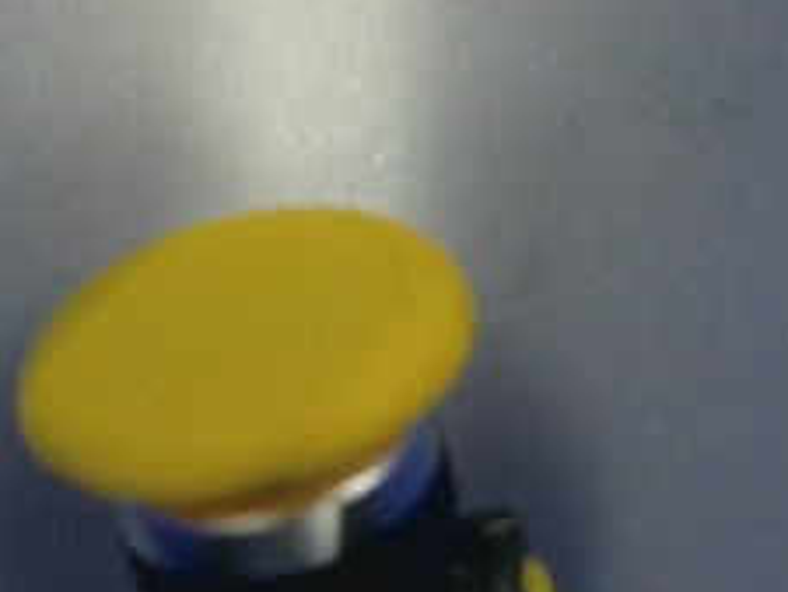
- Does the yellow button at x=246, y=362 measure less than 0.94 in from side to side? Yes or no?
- No.
